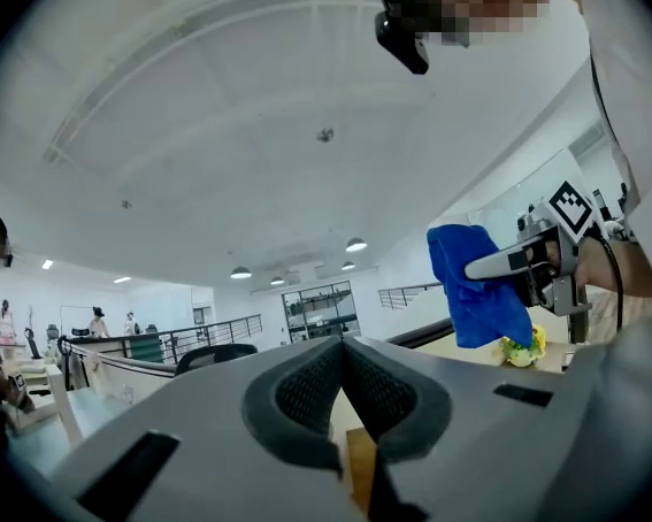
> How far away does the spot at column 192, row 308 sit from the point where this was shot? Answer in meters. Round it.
4.57
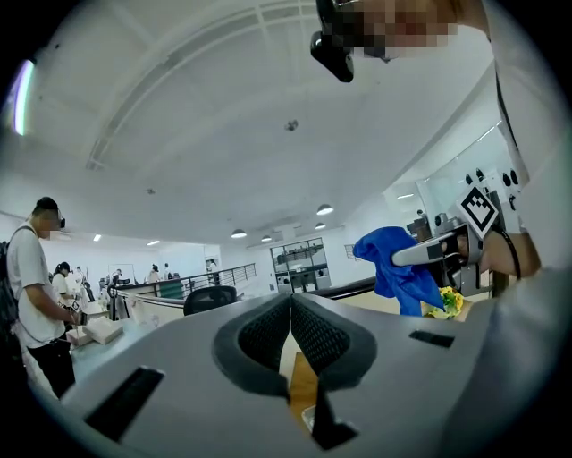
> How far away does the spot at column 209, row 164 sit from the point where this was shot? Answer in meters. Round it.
2.65
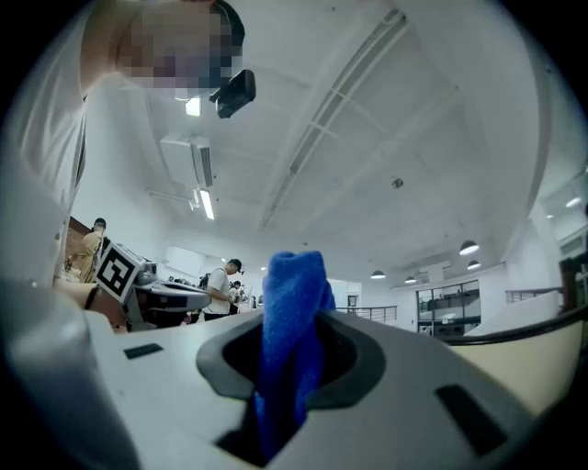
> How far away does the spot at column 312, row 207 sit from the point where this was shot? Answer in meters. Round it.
3.58
